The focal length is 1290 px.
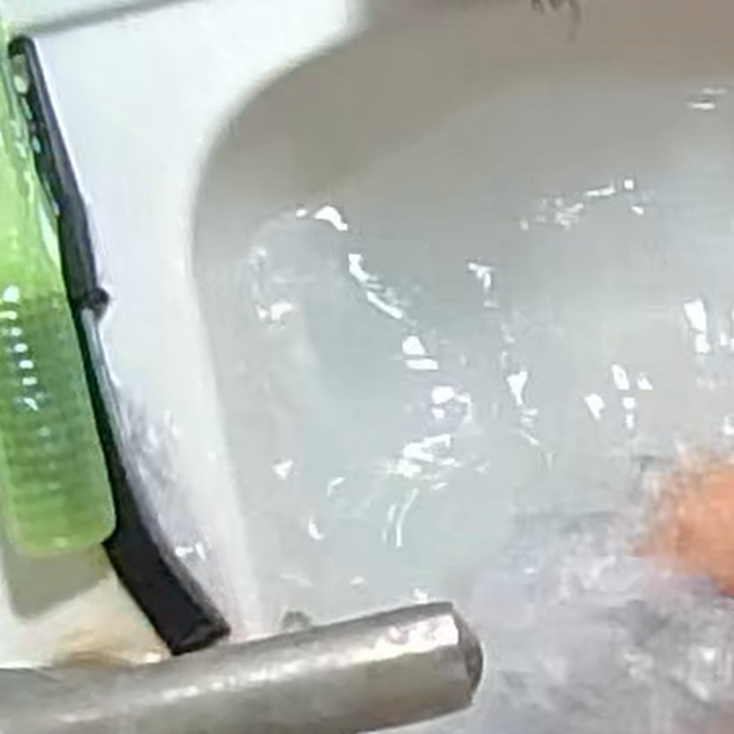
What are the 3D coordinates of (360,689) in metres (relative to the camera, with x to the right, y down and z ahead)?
(-0.001, 0.070, 0.281)

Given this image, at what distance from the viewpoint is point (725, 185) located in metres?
0.494

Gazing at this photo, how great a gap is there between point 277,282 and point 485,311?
0.266 ft

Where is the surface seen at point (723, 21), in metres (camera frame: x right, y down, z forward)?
(0.135, -0.131, 0.475)

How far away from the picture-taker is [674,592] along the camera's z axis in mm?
396

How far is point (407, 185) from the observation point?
1.642 ft

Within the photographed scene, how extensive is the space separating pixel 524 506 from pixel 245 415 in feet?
0.350

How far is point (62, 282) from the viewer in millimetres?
448

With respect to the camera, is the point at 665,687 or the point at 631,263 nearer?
the point at 665,687

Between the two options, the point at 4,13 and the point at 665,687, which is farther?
the point at 4,13

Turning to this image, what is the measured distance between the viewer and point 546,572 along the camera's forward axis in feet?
1.375

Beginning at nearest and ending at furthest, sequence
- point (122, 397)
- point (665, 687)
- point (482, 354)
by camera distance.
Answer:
1. point (665, 687)
2. point (122, 397)
3. point (482, 354)

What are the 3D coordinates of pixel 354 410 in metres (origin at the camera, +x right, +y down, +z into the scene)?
(-0.005, 0.016, 0.486)

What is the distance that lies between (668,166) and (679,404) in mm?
95

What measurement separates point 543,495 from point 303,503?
0.286 ft

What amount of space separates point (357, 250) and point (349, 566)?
0.123m

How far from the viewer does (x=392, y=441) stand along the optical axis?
483 millimetres

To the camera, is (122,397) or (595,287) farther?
(595,287)

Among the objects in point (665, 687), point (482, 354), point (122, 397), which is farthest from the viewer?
point (482, 354)

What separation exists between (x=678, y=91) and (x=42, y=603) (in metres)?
0.298

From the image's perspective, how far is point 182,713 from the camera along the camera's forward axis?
0.926 feet

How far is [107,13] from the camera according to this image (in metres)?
0.482

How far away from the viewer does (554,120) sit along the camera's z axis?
1.628 feet
